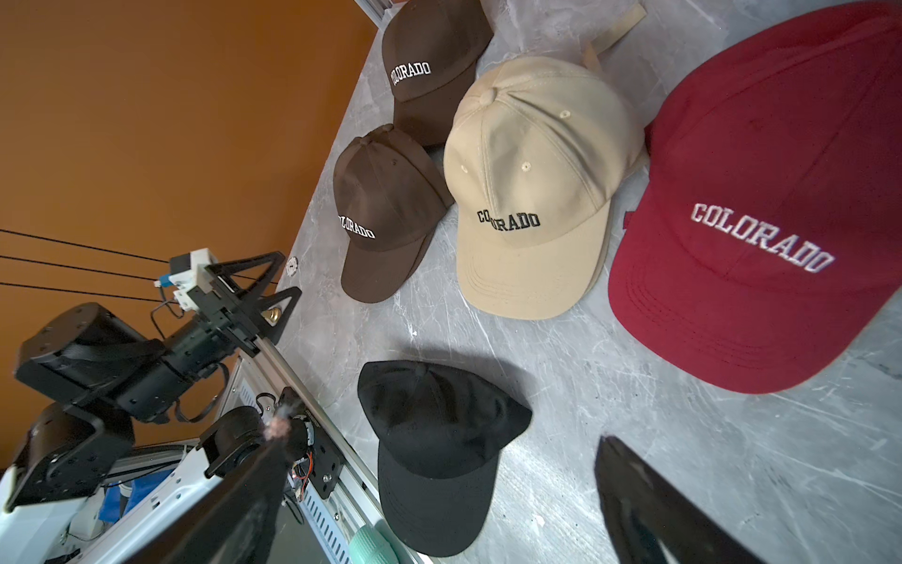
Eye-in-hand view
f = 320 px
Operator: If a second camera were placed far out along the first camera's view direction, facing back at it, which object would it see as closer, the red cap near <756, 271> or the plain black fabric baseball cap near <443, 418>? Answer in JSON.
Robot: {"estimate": "the plain black fabric baseball cap"}
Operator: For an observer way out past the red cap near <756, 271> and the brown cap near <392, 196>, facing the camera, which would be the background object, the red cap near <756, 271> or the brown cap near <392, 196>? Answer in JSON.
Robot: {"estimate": "the red cap"}
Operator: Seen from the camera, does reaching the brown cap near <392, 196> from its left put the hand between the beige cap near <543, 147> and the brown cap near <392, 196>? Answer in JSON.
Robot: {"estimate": "no"}
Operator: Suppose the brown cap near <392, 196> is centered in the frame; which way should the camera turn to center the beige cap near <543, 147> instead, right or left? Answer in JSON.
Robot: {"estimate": "right"}
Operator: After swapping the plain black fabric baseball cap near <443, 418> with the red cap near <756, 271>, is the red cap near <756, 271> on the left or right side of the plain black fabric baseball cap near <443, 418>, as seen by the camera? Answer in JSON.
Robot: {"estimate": "left"}
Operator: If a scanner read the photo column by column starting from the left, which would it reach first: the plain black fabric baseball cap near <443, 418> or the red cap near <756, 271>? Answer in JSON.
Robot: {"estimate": "the plain black fabric baseball cap"}
